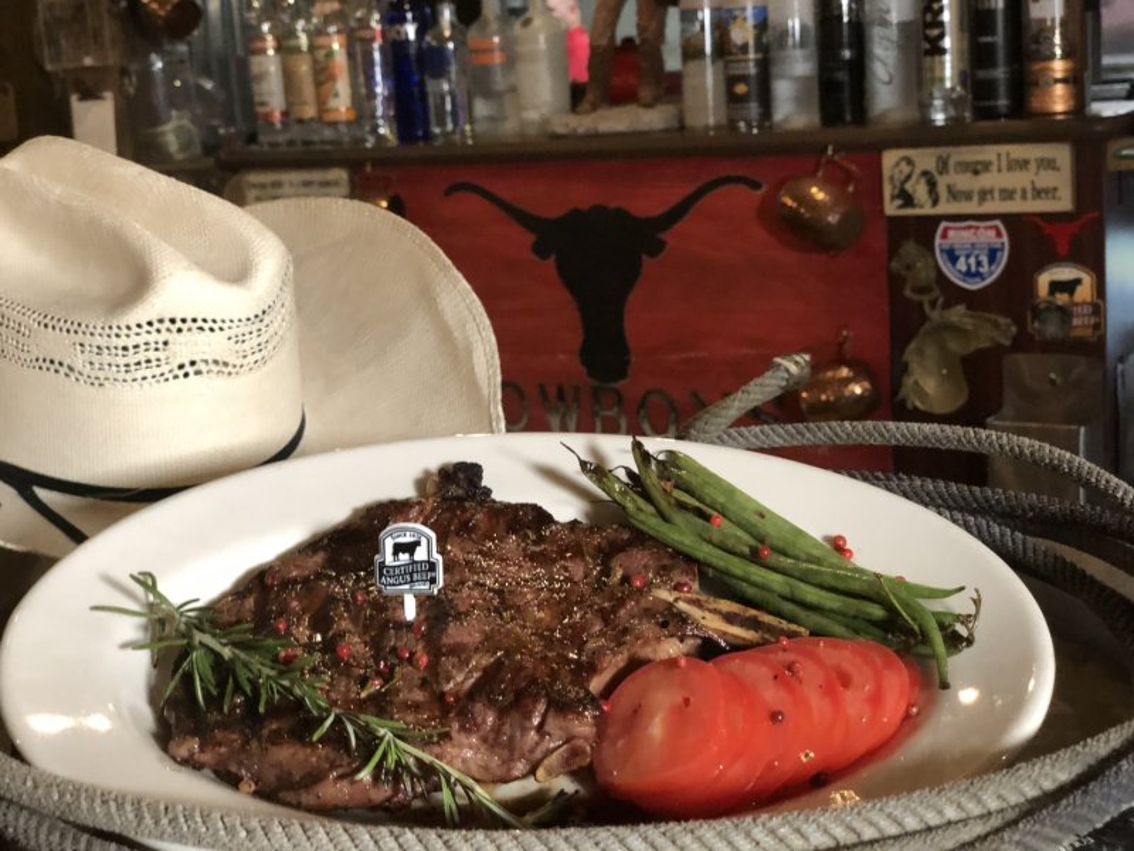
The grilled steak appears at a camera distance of 72.4 cm.
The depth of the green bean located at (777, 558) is 76.7 cm.
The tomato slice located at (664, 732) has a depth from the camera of 65.8 cm.
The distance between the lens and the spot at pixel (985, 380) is 157.8 cm.
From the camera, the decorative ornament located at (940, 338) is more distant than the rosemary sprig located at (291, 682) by 88.3 cm.
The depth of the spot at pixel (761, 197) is 163.5 cm.
